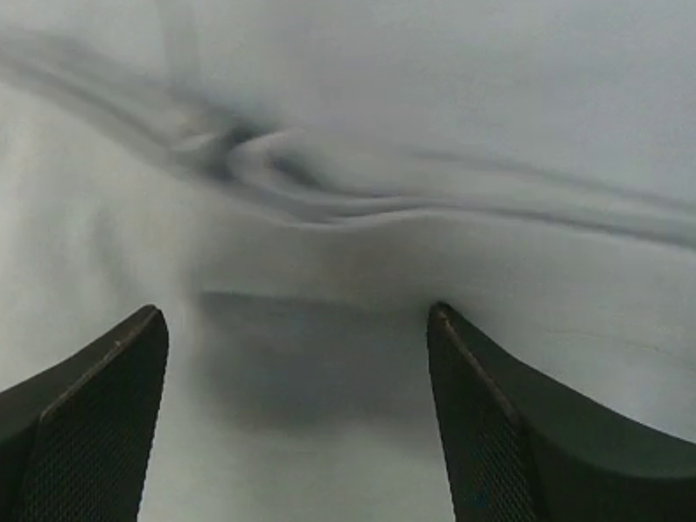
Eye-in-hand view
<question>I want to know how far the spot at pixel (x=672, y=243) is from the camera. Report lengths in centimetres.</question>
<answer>15.0 centimeters</answer>
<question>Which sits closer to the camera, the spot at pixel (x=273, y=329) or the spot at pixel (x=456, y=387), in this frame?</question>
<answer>the spot at pixel (x=456, y=387)</answer>
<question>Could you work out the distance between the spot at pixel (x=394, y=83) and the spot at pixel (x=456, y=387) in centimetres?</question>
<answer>6.8 centimeters</answer>
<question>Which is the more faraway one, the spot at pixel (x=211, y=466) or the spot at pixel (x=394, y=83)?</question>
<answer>the spot at pixel (x=211, y=466)</answer>
